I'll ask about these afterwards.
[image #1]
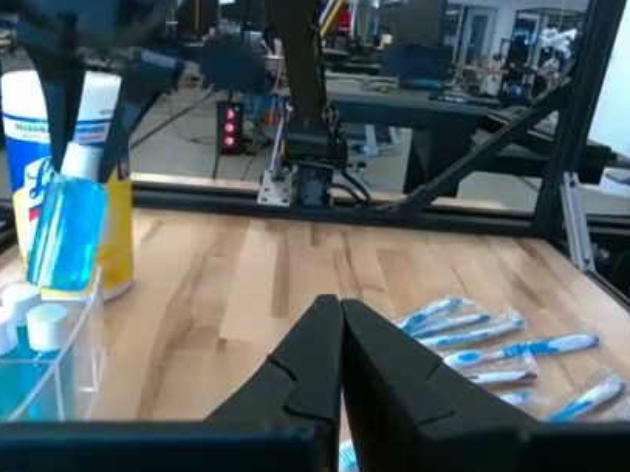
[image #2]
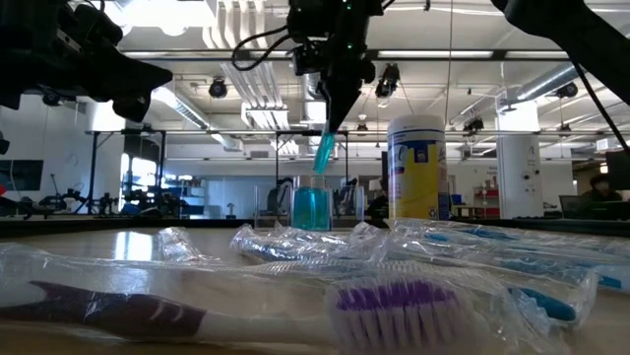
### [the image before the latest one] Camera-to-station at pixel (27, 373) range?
Its depth is about 29 cm.

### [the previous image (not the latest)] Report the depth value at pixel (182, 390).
About 38 cm.

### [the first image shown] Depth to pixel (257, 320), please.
Maybe 49 cm.

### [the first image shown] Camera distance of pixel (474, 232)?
78 cm or so.

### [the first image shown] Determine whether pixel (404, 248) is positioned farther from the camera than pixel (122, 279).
Yes

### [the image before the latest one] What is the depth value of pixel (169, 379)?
The depth is 39 cm.

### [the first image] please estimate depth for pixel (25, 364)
It's 29 cm away.

